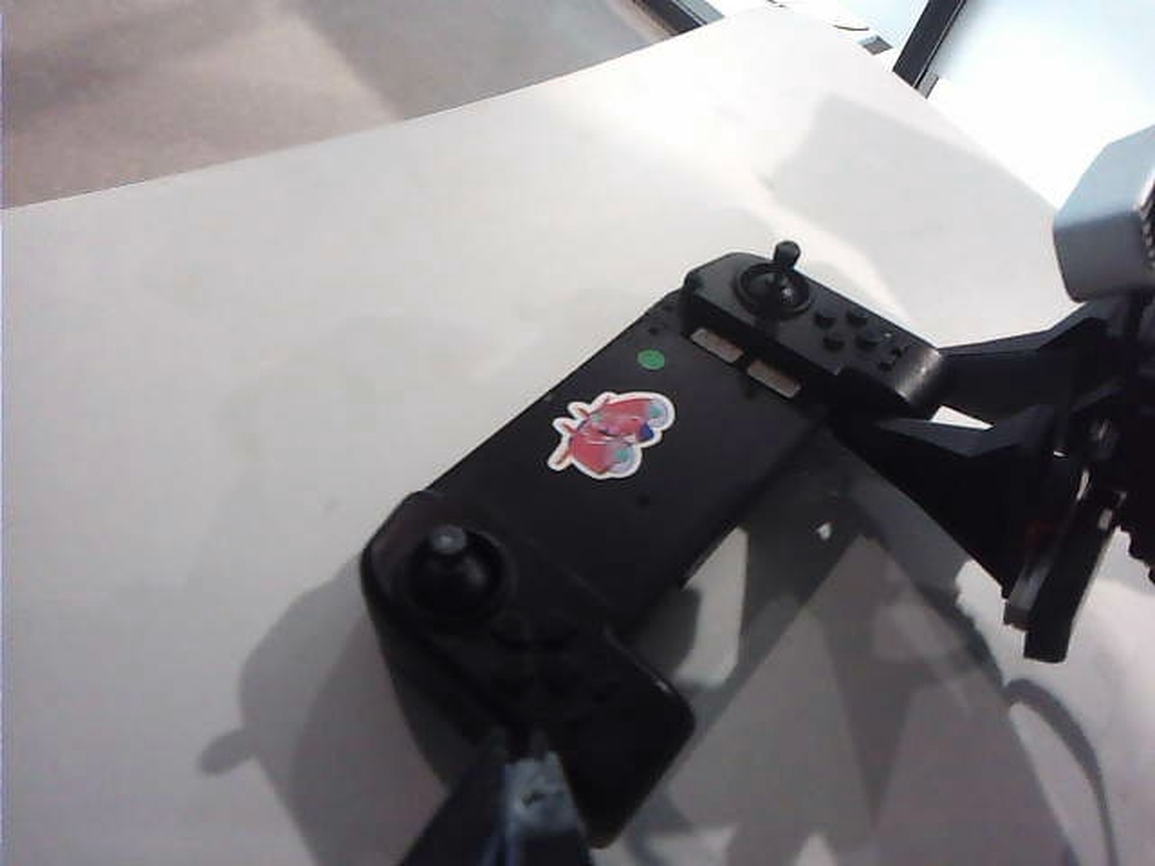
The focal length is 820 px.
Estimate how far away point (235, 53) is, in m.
1.473
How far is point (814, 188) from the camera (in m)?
0.431
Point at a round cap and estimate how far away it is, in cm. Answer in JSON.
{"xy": [453, 561], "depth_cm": 22.4}
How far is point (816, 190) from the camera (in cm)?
43.0
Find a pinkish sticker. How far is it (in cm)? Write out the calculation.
Position in the image: (614, 432)
Edges: (560, 436), (663, 436)
Apparent size = 663 - 560 = 103 px
Real size ≈ 3.7 cm
Depth = focal length * real size / apparent size = 820 * 3.7 / 103 = 29.5 cm
